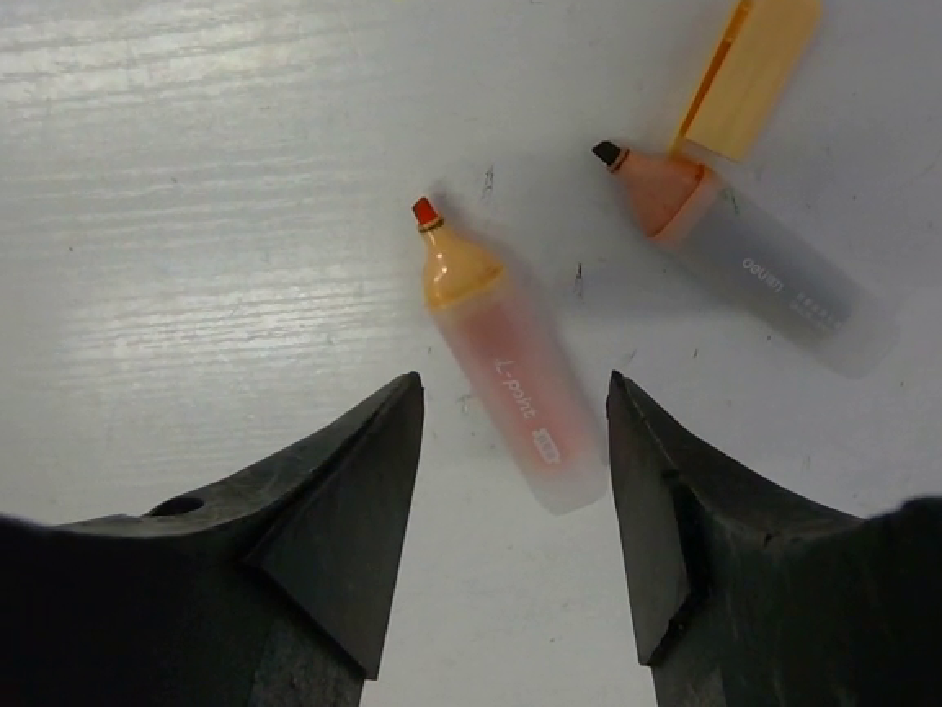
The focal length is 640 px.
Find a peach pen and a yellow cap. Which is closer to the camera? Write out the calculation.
Peach pen: at (516, 371), depth ≈ 18.7 cm
Yellow cap: at (771, 28), depth ≈ 14.2 cm
Comparison: 14.2 < 18.7
Closer to the camera: yellow cap
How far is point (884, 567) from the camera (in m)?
0.037
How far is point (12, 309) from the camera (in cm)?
17.2
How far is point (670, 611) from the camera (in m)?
0.078
